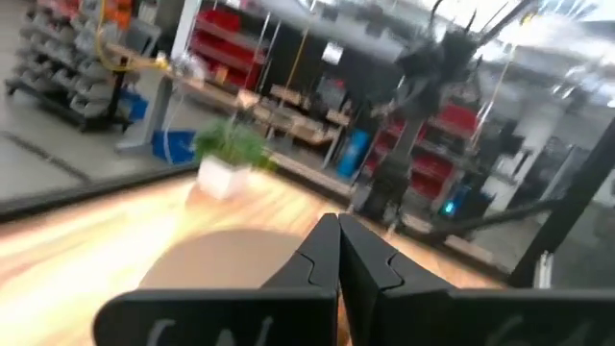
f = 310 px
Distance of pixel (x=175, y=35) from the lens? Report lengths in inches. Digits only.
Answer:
199.6
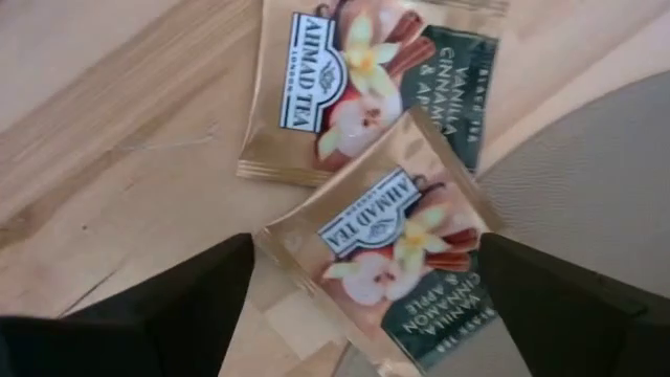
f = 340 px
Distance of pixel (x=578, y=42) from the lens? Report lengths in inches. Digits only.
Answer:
4.4
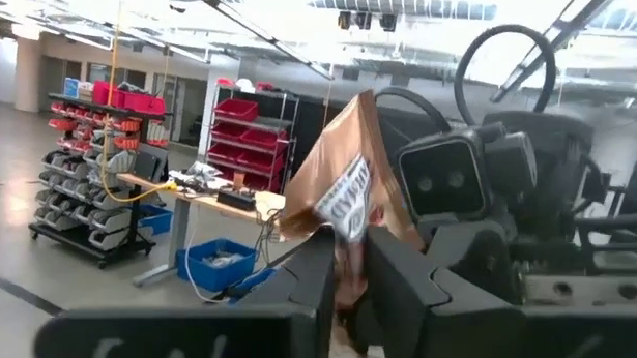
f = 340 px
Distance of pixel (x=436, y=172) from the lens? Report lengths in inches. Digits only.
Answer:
7.7
